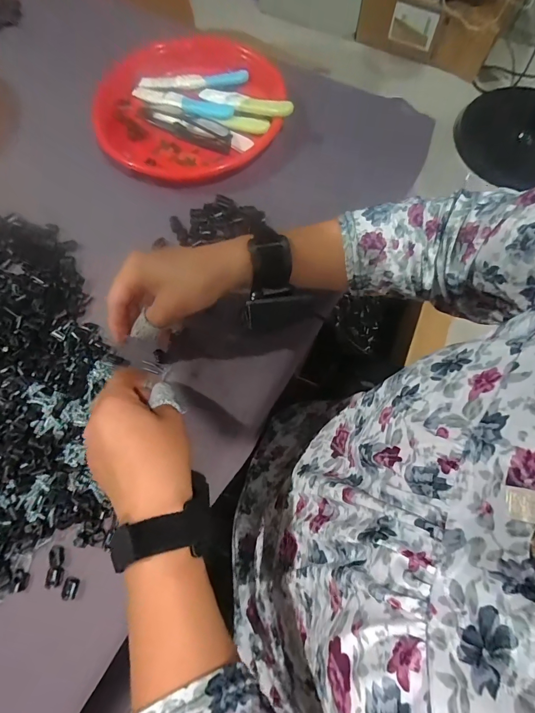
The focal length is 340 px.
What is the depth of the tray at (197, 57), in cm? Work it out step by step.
Opposite edges: (93, 98), (287, 97)
Real span ≈ 27.0 cm
Apparent span = √((287 − 93)² + (98 − 97)²) = 194 px
Depth = focal length × real span ÷ apparent span = 340 × 27.0 ÷ 194 = 47.3 cm
